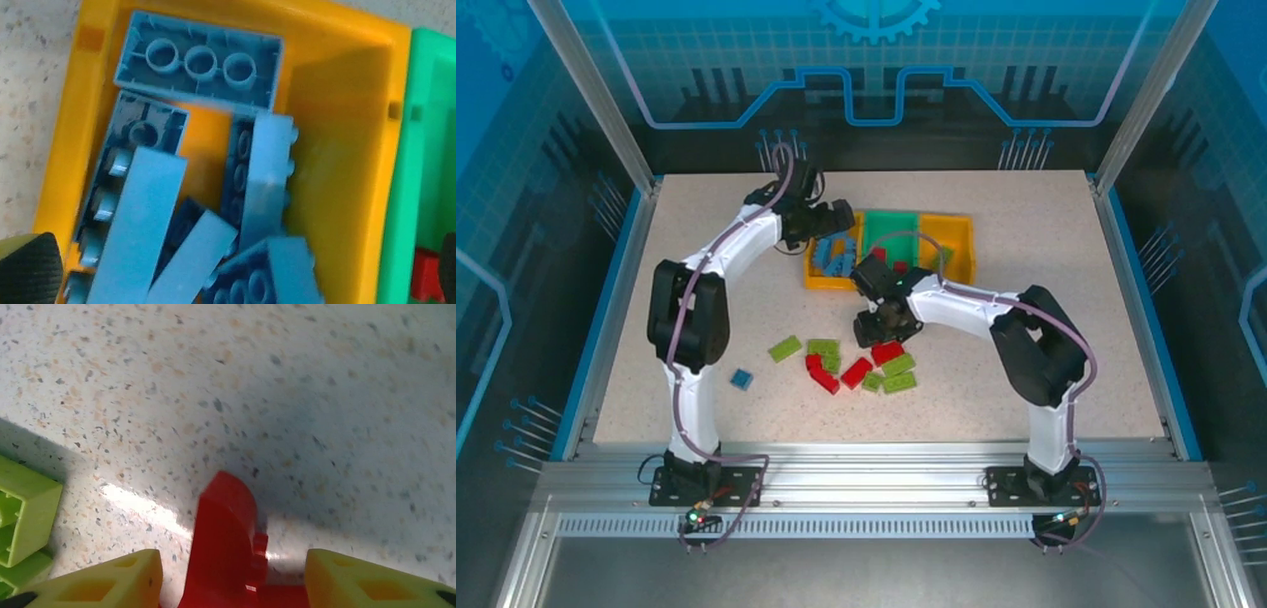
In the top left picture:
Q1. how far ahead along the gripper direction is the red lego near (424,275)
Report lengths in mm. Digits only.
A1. 87

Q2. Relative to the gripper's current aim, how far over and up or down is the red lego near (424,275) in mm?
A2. right by 95, down by 107

